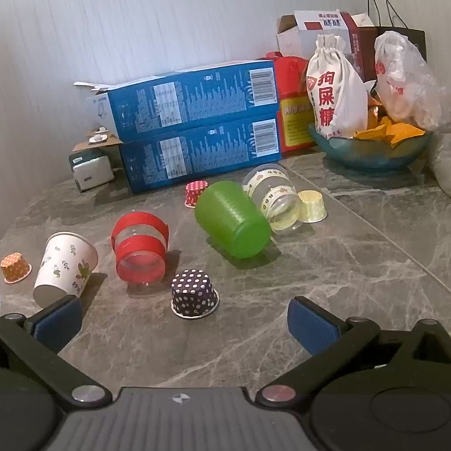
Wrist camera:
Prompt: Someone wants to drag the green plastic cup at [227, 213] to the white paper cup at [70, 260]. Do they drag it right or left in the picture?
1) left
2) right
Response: 1

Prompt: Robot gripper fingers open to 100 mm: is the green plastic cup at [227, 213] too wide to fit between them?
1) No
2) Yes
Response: 1

